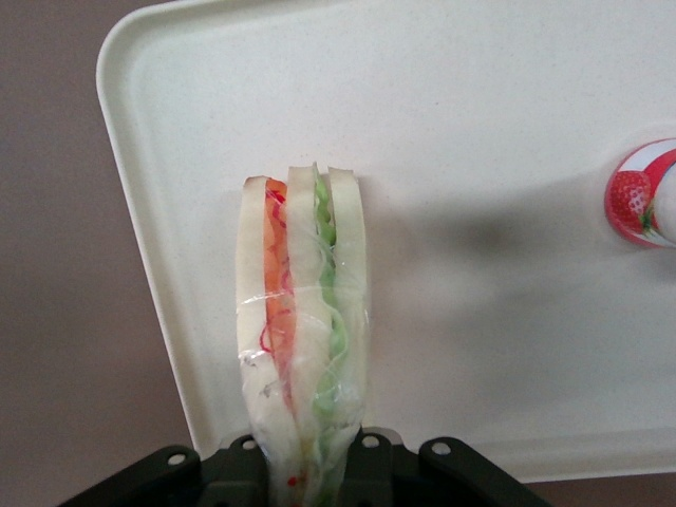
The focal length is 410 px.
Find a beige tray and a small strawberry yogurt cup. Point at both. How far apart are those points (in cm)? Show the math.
Beige tray: pixel (474, 127), depth ≈ 19.4 cm
Small strawberry yogurt cup: pixel (642, 196), depth ≈ 17.1 cm
Difference in the image plane ≈ 7.3 cm
Depth difference = 19.4 − 17.1 = 2.3 cm
Total distance = √(difference in the image plane² + depth difference²) = √(7.3² + 2.3²) = 7.7 cm
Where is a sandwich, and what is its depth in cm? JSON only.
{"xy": [301, 338], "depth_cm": 12.7}
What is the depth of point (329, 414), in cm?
11.8
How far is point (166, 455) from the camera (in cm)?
10.6
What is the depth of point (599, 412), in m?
0.223
